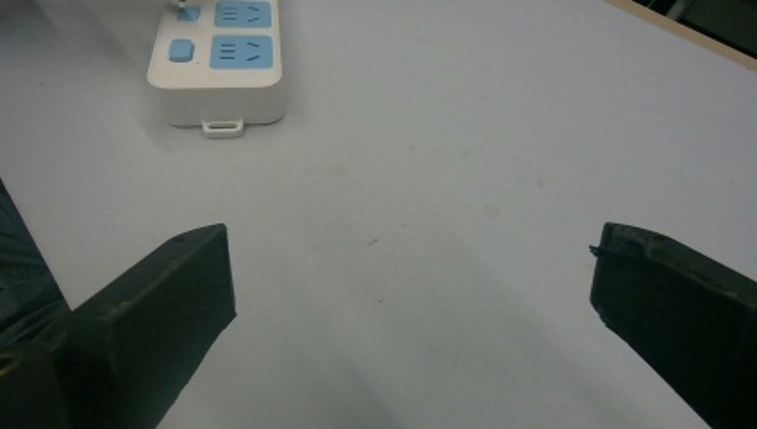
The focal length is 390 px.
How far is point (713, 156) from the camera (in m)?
0.270
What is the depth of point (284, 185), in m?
0.205
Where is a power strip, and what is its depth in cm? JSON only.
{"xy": [213, 74], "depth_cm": 20.9}
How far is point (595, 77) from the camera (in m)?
0.315
